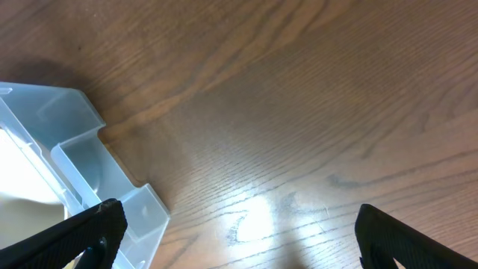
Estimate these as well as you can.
Along the gripper's pointing direction, how far is the fingertip plane from the container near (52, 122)?

18.3 cm

how far left-right is the container relative to the hand

Left: 21.3 cm

